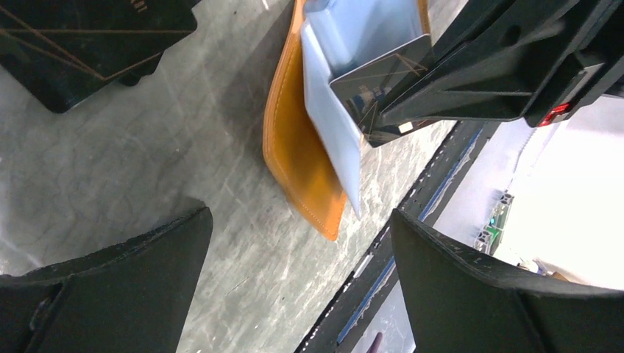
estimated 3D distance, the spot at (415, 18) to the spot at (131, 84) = 16.3 cm
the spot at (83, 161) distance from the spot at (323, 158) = 10.8 cm
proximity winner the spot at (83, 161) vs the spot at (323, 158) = the spot at (83, 161)
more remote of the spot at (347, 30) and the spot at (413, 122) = the spot at (413, 122)
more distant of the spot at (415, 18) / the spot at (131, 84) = the spot at (415, 18)
